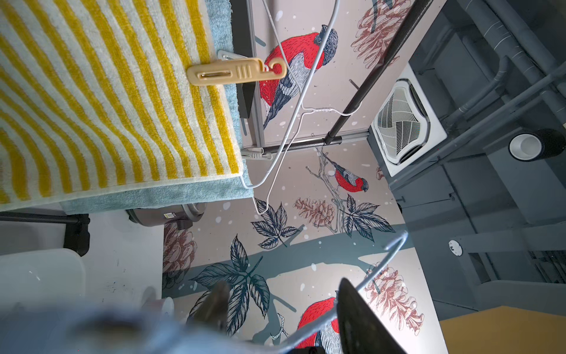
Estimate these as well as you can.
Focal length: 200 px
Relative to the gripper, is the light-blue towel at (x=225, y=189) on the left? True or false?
True
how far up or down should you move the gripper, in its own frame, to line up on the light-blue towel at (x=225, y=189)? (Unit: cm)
Down 11.5 cm
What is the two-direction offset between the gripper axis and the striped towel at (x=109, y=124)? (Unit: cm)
Left 14.4 cm, up 4.7 cm
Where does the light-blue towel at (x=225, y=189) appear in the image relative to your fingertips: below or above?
Above
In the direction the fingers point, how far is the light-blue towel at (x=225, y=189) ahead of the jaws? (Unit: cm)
Around 27.2 cm
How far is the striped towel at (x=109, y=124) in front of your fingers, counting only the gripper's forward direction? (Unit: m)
Around 0.103 m
